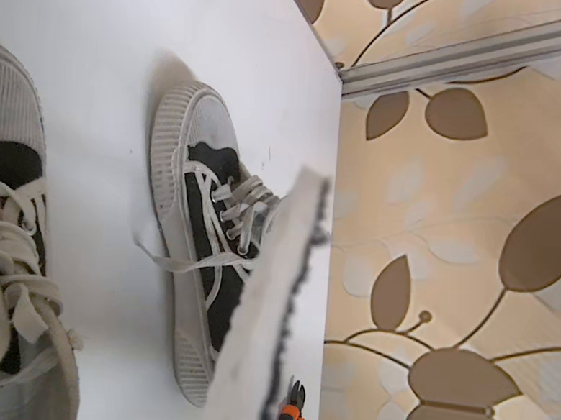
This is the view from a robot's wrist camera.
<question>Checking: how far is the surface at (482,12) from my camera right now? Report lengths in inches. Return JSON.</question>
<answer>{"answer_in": 28.8}</answer>
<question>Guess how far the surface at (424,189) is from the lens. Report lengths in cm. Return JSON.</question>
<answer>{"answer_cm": 78.9}</answer>
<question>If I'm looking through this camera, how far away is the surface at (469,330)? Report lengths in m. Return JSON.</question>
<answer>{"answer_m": 0.708}</answer>
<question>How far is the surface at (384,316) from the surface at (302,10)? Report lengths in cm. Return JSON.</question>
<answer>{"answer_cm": 42.3}</answer>
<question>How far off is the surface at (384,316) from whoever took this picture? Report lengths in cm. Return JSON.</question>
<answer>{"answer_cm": 75.6}</answer>
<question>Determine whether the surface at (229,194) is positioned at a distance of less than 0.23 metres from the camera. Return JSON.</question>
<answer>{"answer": false}</answer>
